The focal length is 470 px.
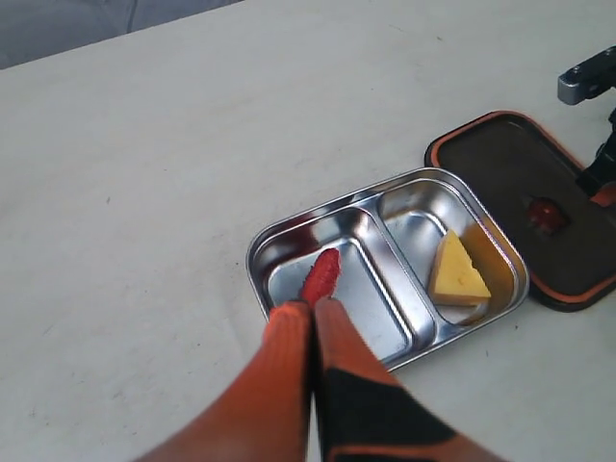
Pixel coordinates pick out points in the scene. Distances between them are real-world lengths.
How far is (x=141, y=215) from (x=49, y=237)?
87 mm

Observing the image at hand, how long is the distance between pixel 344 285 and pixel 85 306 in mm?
238

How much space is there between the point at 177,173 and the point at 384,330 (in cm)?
26.9

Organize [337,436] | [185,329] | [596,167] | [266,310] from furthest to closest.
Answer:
1. [596,167]
2. [185,329]
3. [266,310]
4. [337,436]

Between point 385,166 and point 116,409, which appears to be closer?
point 116,409

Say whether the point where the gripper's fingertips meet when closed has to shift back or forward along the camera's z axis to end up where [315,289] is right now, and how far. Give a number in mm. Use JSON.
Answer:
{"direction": "forward", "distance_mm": 299}

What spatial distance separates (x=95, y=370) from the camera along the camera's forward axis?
1.334 ft

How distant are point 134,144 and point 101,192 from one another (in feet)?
0.222

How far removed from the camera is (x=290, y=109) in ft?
1.851

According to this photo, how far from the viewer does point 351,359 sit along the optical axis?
0.087m

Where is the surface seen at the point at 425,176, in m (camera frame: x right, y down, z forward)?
(0.115, -0.032, 0.455)

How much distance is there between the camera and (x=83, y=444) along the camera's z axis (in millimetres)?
378

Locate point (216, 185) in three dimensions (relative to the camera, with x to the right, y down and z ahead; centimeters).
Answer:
(-9.7, -2.6, 50.6)

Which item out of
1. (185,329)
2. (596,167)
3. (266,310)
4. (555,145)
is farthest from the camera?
(555,145)

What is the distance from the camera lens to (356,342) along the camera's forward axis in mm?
94

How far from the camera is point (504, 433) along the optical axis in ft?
1.291

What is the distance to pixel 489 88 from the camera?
594 millimetres

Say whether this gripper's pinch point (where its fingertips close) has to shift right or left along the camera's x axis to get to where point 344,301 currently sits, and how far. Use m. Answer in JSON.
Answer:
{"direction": "right", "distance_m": 0.033}

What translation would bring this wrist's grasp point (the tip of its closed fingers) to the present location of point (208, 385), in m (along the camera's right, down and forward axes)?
(-0.085, 0.117, 0.283)

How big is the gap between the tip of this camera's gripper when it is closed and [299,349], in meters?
0.029

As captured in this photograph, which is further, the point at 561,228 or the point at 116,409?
the point at 561,228

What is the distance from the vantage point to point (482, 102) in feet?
1.906

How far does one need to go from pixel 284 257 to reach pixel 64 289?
204 millimetres

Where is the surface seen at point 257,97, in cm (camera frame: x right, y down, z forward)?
(-5.9, -13.5, 57.2)

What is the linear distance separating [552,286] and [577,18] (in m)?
0.428

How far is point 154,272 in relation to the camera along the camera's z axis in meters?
0.453

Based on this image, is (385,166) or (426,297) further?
(385,166)
